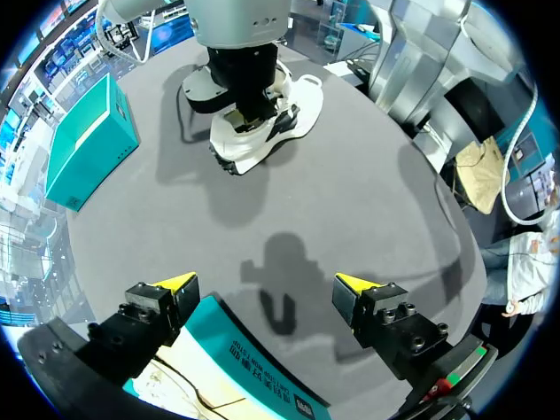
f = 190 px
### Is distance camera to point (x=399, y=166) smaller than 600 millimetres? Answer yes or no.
yes

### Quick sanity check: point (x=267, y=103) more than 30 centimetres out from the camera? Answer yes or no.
no

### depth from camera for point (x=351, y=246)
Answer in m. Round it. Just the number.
0.32

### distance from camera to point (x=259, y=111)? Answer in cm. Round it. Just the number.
22

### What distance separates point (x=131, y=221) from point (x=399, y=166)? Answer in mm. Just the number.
628

